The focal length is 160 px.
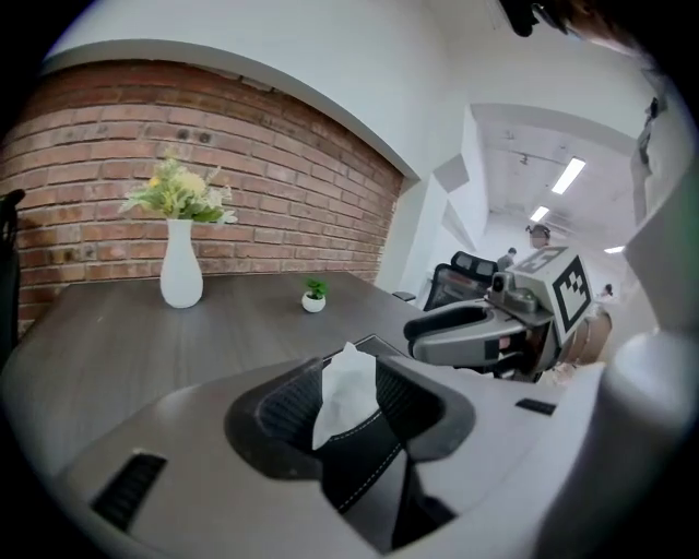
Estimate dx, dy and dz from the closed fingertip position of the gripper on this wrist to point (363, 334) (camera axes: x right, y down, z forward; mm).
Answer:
(25, 87, 298)

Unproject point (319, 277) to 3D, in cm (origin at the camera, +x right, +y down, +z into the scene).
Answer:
(-14.0, -0.9, 73.4)

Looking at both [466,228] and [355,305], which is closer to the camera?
[355,305]

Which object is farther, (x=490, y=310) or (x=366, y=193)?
(x=366, y=193)

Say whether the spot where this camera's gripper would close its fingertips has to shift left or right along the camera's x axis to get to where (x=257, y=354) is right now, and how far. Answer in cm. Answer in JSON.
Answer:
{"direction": "left", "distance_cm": 17.7}

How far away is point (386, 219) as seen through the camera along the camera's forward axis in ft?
3.440

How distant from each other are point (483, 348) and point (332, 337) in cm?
30.9

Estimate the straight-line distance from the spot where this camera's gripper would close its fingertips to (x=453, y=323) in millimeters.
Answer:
141

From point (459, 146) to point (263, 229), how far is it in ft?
3.790

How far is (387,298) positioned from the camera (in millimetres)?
690

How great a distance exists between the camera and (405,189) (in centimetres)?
100.6

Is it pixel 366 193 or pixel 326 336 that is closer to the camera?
pixel 326 336

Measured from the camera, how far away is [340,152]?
638 mm

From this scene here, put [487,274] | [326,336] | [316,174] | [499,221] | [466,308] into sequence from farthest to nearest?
[499,221] → [487,274] → [316,174] → [326,336] → [466,308]

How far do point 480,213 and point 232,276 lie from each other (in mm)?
3898

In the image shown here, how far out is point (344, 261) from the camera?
92.5 centimetres

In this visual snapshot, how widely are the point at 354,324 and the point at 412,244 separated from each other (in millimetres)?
778

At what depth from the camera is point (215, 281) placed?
45.5 centimetres

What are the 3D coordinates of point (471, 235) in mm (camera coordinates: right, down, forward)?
(2246, -831, 2608)

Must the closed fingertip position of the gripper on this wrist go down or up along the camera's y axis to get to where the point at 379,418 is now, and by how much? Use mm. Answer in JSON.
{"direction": "down", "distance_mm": 71}

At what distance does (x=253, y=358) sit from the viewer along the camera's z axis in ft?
0.824

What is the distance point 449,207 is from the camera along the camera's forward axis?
144.4cm

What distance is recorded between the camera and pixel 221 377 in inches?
7.58

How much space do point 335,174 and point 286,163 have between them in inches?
9.30

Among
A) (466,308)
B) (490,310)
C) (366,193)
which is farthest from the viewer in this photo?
(366,193)

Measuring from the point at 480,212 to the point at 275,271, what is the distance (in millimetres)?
3683

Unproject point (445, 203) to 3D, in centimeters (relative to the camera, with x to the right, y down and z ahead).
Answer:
(76.1, -61.5, 115.0)
